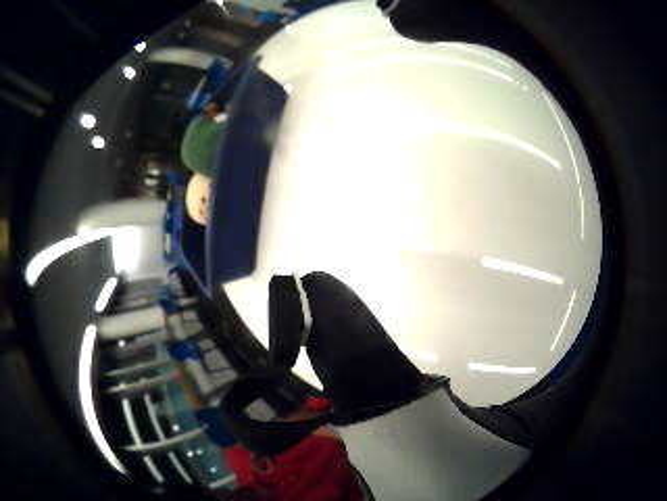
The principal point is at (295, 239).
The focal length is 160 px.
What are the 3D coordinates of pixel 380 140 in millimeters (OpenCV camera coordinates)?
(94, -111, 150)

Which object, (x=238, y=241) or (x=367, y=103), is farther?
(x=238, y=241)

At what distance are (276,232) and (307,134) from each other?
16.3 cm

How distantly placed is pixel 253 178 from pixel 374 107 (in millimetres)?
206

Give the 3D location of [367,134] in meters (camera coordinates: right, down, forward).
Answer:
(0.084, -0.124, 0.159)

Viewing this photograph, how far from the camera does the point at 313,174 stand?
0.209 meters

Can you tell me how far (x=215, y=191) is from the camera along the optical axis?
0.655ft

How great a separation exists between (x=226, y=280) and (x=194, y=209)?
6.46 inches

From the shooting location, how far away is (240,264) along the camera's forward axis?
280 millimetres

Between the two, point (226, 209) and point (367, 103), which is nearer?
point (367, 103)

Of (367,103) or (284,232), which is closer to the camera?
(367,103)

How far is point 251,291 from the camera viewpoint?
0.323 m

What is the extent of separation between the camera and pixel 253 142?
0.755 ft

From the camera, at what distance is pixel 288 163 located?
244 millimetres

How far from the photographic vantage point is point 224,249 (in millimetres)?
248

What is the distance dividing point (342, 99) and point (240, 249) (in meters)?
0.286

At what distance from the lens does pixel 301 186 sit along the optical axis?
223 mm

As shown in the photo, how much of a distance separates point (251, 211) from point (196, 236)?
219 millimetres

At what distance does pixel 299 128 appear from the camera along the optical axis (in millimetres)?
229

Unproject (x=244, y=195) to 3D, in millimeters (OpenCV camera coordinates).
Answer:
(-84, -73, 251)

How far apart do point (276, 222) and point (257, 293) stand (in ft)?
0.491
